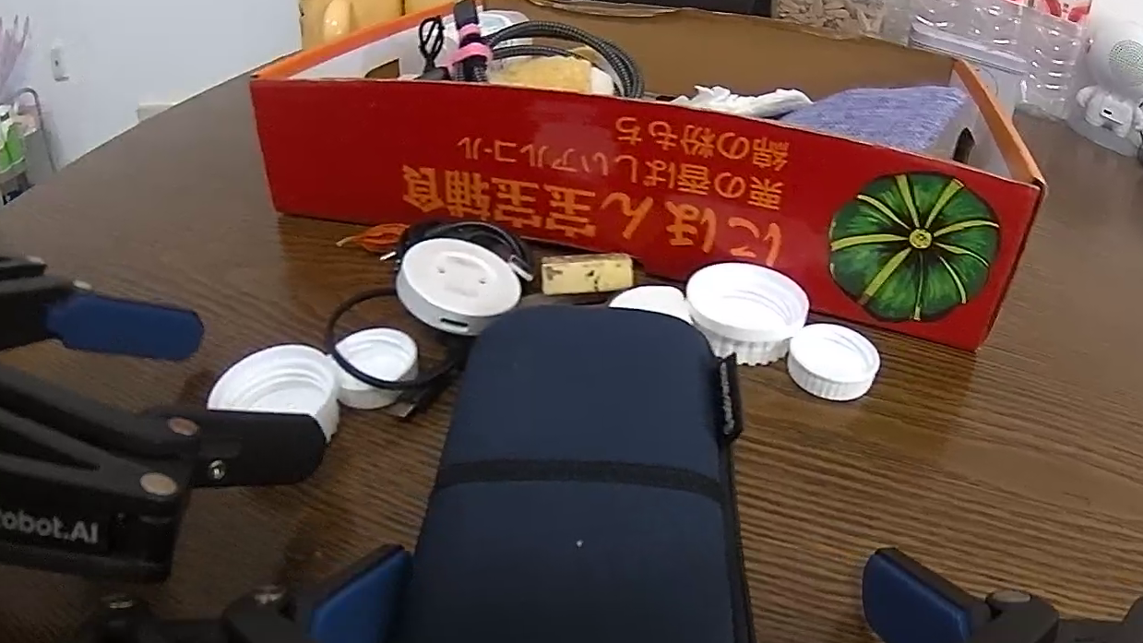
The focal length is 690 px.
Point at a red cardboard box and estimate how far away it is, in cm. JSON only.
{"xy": [910, 242], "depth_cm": 21.9}
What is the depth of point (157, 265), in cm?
26.6
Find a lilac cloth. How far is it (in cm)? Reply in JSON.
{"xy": [905, 117], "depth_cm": 25.0}
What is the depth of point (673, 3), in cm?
57.1
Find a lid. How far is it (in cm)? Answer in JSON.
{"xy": [833, 363], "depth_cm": 21.6}
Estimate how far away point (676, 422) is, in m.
0.15
